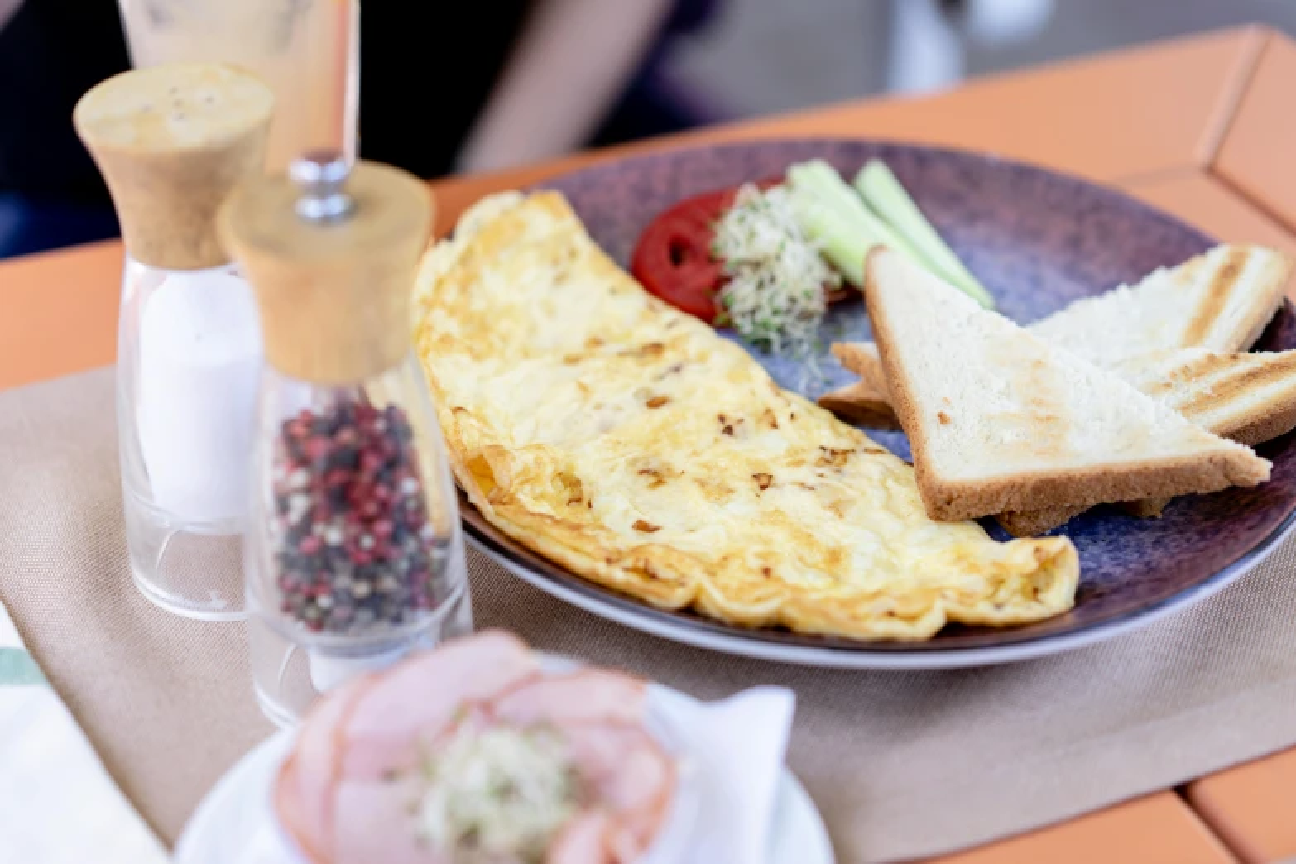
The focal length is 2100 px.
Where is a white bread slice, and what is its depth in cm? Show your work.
Location: (1023, 411)
Edge pixels: (878, 341), (1262, 480)
Span in the image = √((1262 - 878)² + (480 - 341)²) = 408 px
Real span ≈ 12.2 cm
Depth = focal length × real span / span in the image = 2100 × 12.2 / 408 = 62.8 cm
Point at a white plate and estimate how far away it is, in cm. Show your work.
Location: (265, 844)
Edge pixels: (196, 815), (826, 830)
Span in the image = √((826 - 196)² + (830 - 815)²) = 630 px
Real span ≈ 15.0 cm
Depth = focal length × real span / span in the image = 2100 × 15.0 / 630 = 50.0 cm
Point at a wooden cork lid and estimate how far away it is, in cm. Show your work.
Location: (331, 264)
Edge pixels: (323, 154), (340, 383)
Span in the image = √((340 - 323)² + (383 - 154)²) = 230 px
Real span ≈ 5.3 cm
Depth = focal length × real span / span in the image = 2100 × 5.3 / 230 = 48.4 cm
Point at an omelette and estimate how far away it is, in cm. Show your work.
Location: (682, 451)
Edge pixels: (419, 297), (1040, 619)
Span in the image = √((1040 - 419)² + (619 - 297)²) = 700 px
Real span ≈ 20.7 cm
Depth = focal length × real span / span in the image = 2100 × 20.7 / 700 = 62.1 cm
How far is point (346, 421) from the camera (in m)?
0.509
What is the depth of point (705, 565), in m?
0.567
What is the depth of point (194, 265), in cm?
55.2
